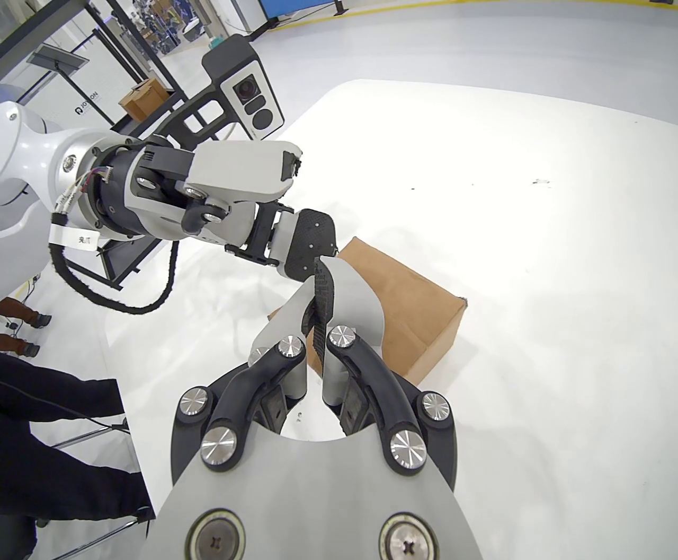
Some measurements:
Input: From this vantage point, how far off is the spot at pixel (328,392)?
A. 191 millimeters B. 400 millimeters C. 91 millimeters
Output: C
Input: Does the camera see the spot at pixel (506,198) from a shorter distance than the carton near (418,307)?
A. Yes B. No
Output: B
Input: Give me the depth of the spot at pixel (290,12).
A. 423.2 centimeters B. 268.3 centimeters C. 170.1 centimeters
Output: B
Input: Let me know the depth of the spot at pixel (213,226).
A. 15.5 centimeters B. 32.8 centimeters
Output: A
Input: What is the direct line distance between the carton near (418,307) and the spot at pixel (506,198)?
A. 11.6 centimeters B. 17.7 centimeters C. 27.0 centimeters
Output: B
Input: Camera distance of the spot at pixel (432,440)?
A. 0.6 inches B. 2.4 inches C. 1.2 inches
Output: B
